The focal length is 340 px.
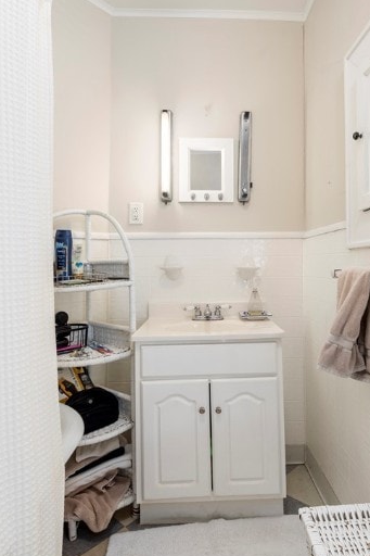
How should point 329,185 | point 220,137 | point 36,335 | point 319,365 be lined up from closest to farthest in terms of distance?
point 36,335, point 319,365, point 329,185, point 220,137

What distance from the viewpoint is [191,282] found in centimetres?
187

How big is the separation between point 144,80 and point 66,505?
1968mm

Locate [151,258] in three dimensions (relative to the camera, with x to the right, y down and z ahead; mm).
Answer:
(-172, -114, 1879)

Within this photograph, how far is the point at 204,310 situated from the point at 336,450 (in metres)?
0.84

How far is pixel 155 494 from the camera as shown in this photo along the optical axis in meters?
1.45

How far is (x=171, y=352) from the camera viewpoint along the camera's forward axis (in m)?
1.43

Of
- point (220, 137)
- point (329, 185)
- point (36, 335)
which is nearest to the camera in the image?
point (36, 335)

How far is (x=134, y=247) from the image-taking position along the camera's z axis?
1884mm

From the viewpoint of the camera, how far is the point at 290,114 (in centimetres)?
177

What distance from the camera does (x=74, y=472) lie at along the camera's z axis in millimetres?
1461

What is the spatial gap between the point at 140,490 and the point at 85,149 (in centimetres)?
154

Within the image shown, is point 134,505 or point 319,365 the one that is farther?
point 134,505

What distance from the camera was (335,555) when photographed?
0.69 m

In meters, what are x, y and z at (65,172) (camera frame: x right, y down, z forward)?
(-0.57, -0.52, 1.68)

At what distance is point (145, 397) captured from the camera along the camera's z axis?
144 centimetres

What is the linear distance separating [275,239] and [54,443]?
1.34 meters

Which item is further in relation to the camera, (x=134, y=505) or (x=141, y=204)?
(x=141, y=204)

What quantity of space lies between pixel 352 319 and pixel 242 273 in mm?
883

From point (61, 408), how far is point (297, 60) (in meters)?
2.01

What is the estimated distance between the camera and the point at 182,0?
1.67 m

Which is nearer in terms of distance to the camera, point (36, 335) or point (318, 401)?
point (36, 335)

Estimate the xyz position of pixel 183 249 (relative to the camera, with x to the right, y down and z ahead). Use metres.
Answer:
(0.00, -0.17, 1.86)
